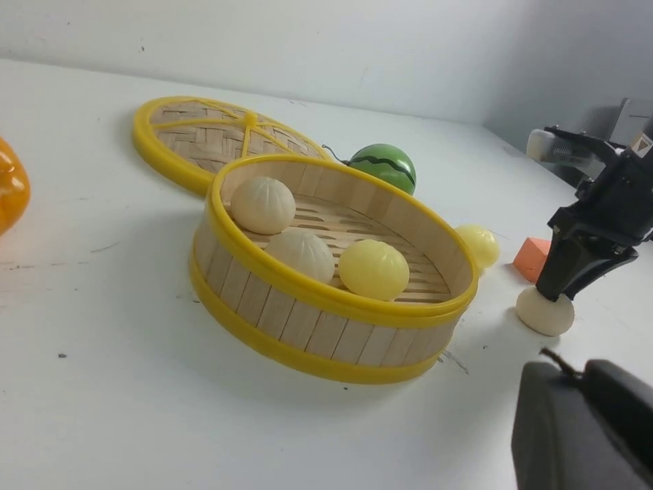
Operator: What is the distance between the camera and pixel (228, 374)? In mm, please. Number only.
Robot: 387
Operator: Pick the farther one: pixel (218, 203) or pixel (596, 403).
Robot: pixel (218, 203)
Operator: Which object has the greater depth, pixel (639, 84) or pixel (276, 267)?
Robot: pixel (639, 84)
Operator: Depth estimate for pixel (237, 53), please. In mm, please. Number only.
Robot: 839
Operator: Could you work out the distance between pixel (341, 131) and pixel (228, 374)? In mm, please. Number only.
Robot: 557
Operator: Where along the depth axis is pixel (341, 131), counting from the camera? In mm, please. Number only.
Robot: 881
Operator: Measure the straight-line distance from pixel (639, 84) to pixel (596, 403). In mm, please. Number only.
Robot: 1518
